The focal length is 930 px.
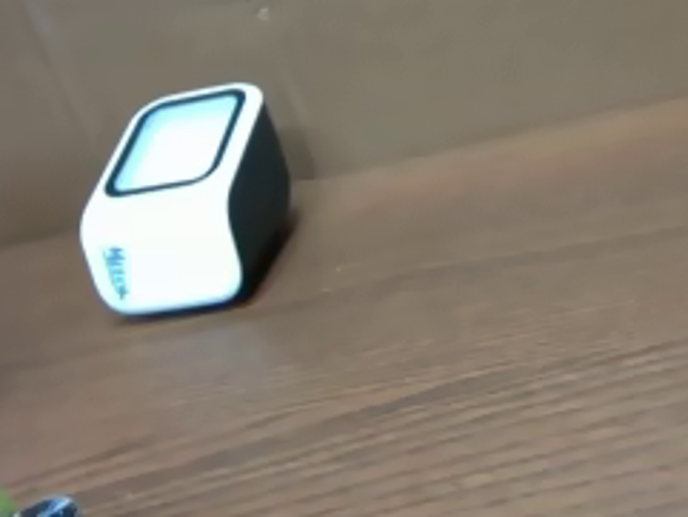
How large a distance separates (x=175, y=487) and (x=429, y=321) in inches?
5.29

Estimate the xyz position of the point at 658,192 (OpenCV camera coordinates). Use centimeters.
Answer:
(17.2, -3.6, 48.6)

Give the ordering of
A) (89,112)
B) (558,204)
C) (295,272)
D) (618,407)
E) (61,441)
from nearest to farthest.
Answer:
1. (618,407)
2. (61,441)
3. (558,204)
4. (295,272)
5. (89,112)

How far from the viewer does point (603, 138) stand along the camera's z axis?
565 mm

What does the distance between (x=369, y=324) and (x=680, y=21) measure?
0.286 m

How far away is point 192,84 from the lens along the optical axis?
2.130 ft

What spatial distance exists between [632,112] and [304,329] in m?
0.263

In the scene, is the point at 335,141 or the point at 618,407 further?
the point at 335,141

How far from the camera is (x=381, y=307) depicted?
482mm

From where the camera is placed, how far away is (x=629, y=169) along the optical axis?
1.706 ft

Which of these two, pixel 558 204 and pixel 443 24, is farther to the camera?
pixel 443 24

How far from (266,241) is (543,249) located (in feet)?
0.548

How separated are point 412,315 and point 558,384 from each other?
0.104m

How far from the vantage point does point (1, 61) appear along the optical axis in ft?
2.191

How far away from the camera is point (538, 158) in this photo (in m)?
0.570

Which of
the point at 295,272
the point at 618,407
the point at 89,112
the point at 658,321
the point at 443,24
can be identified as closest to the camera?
the point at 618,407

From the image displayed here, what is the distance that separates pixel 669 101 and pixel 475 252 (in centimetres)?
19.2

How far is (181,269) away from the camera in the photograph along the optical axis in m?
0.526

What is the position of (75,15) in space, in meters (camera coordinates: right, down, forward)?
(-0.169, -0.159, 0.641)

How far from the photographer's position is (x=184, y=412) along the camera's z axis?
46.2cm

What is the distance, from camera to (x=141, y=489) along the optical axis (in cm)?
42.3

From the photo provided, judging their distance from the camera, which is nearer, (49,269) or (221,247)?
(221,247)

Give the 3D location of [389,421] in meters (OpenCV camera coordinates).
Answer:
(0.021, 0.069, 0.401)
